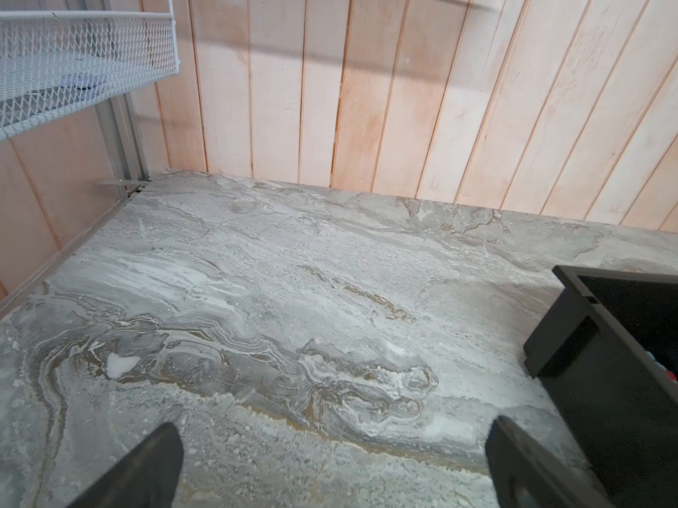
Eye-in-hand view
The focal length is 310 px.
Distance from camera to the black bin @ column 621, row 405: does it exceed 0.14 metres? Yes.
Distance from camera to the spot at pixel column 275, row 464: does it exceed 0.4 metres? No.
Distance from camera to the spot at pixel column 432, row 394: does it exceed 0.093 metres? Yes.
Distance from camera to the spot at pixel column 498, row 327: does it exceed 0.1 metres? Yes.
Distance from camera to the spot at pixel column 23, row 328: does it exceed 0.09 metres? Yes.
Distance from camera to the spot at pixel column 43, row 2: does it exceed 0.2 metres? Yes.
